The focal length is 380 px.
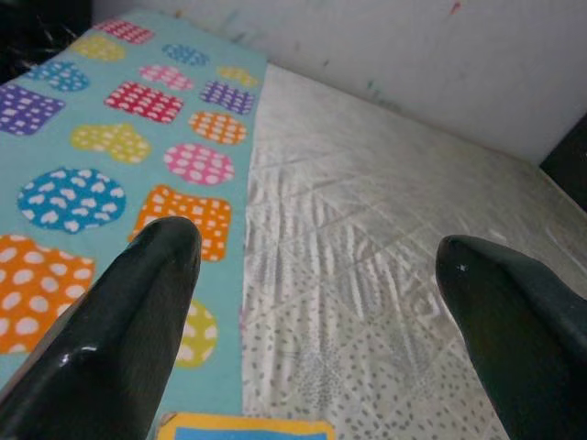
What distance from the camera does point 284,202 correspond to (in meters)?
0.683

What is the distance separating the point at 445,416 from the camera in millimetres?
463

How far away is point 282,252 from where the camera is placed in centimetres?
58.1

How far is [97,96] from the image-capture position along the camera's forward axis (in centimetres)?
70.8

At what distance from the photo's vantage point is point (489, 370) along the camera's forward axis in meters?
0.079

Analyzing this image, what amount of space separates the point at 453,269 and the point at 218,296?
0.412m

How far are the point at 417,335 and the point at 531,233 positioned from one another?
0.663 meters

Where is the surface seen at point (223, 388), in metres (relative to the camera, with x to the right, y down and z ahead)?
(-0.077, 0.175, 0.388)

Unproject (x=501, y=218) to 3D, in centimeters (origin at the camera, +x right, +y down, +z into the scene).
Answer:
(55.0, -0.3, 101.0)

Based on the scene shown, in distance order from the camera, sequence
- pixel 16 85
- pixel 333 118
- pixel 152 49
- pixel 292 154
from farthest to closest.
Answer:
1. pixel 333 118
2. pixel 152 49
3. pixel 292 154
4. pixel 16 85

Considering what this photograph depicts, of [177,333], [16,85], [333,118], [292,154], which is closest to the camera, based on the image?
[177,333]

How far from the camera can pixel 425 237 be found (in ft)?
2.536

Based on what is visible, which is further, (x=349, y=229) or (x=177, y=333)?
(x=349, y=229)

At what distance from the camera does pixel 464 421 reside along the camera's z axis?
468 mm

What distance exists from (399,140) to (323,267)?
717 millimetres

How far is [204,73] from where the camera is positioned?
0.963 metres

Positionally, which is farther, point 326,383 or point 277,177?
point 277,177

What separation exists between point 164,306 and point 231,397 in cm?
35.2

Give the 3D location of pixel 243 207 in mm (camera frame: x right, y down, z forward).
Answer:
(-90, -20, 623)

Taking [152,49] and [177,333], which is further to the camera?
[152,49]

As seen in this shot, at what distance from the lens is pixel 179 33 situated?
1098 mm

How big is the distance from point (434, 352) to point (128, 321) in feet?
1.826

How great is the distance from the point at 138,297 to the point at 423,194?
36.67 inches
